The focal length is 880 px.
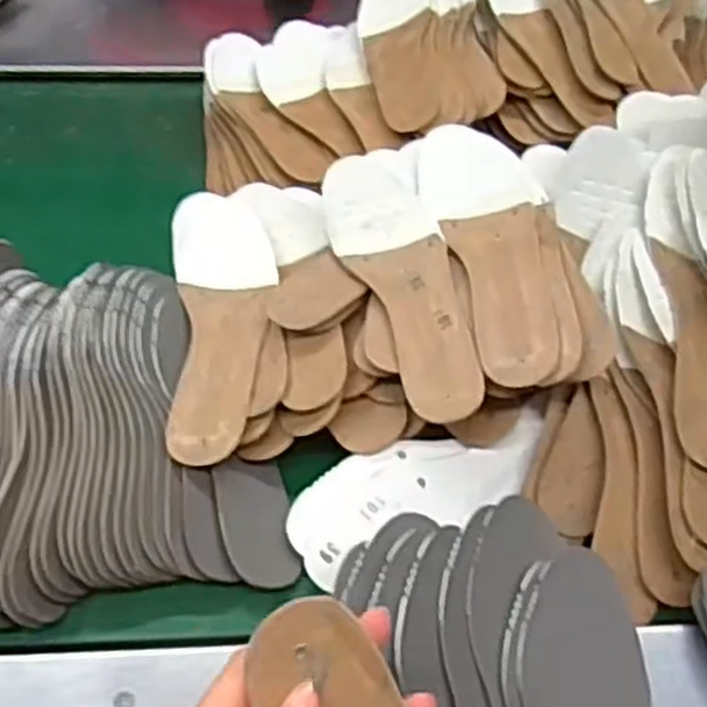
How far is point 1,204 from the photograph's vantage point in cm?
86.9

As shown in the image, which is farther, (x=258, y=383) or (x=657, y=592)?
(x=258, y=383)

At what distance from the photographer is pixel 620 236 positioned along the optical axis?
2.127 ft

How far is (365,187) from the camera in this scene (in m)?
0.71

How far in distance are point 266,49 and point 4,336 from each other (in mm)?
485

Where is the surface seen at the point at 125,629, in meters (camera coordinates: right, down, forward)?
(-0.152, 0.184, 0.597)

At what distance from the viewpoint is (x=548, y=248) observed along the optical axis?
0.65 meters

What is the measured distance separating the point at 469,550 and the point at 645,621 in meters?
0.14

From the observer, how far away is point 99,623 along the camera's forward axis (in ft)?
1.95

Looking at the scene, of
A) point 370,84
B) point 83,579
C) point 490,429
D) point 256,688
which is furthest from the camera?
point 370,84

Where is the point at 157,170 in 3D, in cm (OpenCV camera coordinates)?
(-20.1, -18.8, 90.9)

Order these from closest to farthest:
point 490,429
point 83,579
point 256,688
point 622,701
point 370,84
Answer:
point 256,688 → point 622,701 → point 83,579 → point 490,429 → point 370,84

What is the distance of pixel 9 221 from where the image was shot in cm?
85.7

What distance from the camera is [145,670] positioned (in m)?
0.53

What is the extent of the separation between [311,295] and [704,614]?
34.8 cm

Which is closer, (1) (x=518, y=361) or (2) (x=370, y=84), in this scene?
(1) (x=518, y=361)

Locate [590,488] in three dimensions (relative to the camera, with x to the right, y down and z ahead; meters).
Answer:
(0.165, 0.094, 0.612)

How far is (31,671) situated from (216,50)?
67.2 cm

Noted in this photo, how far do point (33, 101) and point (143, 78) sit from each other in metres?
0.12

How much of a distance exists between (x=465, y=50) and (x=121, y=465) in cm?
53.1

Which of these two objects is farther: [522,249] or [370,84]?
[370,84]

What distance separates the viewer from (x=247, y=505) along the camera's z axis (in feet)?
2.00

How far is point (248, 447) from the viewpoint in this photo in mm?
631
